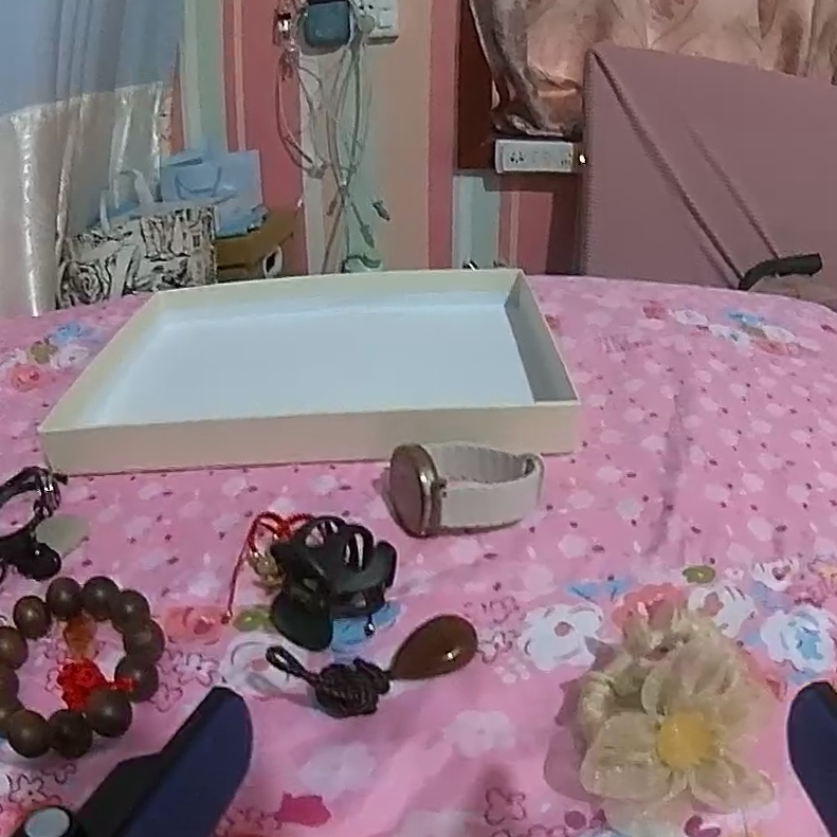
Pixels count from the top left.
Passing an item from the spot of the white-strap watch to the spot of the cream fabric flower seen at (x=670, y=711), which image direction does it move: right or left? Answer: right
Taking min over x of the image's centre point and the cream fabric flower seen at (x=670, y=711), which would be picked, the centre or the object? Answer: the centre
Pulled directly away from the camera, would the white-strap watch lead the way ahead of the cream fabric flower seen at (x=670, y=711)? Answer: yes
